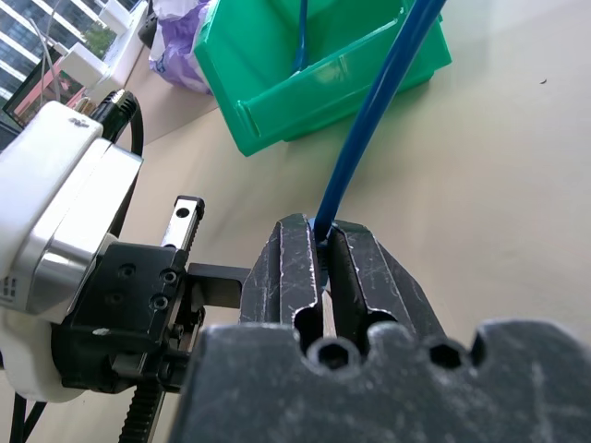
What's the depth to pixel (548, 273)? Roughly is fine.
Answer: Approx. 5 in
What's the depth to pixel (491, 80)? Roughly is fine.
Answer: Approx. 7 in
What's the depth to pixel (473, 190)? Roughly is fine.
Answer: Approx. 6 in
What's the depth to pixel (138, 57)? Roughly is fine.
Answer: Approx. 21 in
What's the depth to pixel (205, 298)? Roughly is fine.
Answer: Approx. 6 in
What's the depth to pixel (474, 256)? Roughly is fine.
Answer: Approx. 5 in
